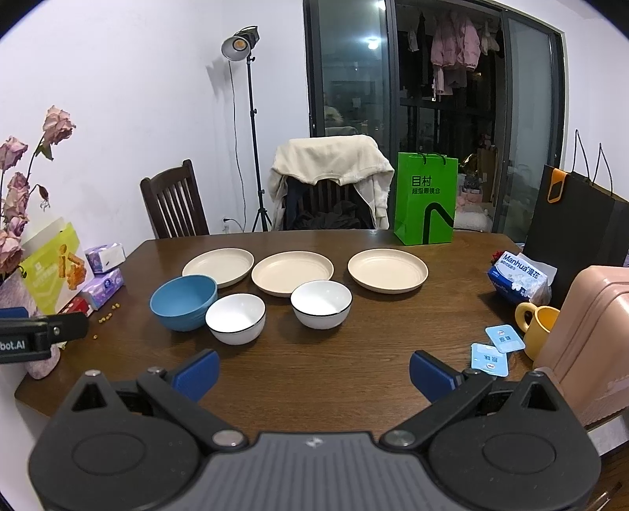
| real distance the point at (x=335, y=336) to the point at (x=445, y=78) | 3.31 m |
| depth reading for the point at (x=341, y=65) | 1.71 m |
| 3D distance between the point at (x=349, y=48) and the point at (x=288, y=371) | 2.23 m |
